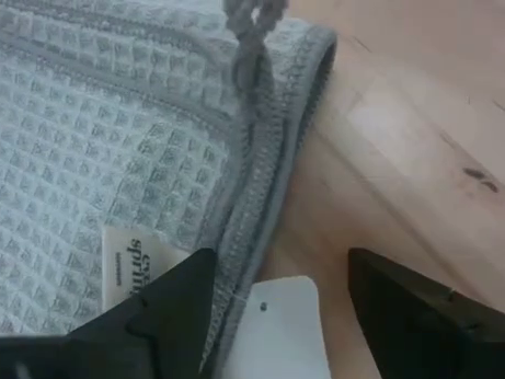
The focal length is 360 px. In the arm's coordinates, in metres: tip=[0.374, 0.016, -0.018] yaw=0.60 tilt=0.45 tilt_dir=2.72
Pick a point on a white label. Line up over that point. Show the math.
White label: at (128, 275)
Where the gripper would land: (282, 259)
Error right in the image ≈ -0.042 m
Error up in the image ≈ -0.004 m
Image right, in the arm's axes = (cos(yaw), sin(yaw)) = (cos(0.60), sin(0.60)) = (0.825, 0.565)
Image up, in the arm's axes = (-sin(yaw), cos(yaw)) = (-0.565, 0.825)
Move = error right · image right + error up · image up = -0.042 · (0.825, 0.565) + (-0.004) · (-0.565, 0.825) = (-0.032, -0.027) m
Target = tip + move = (0.374, 0.016) + (-0.032, -0.027) = (0.342, -0.011) m
Distance to move = √((-0.032)² + (-0.027)²) = 0.042 m
Lined up before the move (within 0.02 m)? 0.042 ≥ 0.02, so no
